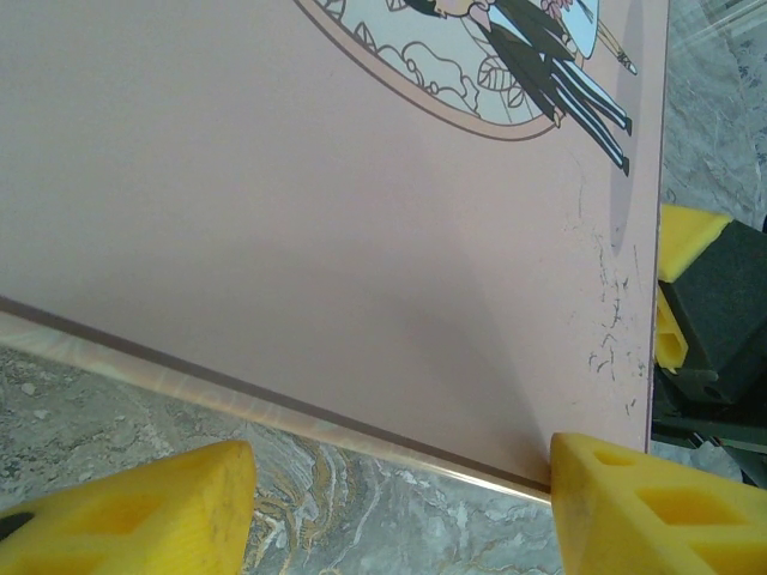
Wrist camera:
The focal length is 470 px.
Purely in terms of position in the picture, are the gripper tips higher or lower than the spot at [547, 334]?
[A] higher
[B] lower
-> [B] lower
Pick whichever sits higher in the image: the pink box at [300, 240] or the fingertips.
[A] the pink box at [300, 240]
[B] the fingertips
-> [A] the pink box at [300, 240]
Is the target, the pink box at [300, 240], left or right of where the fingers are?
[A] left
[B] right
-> [A] left
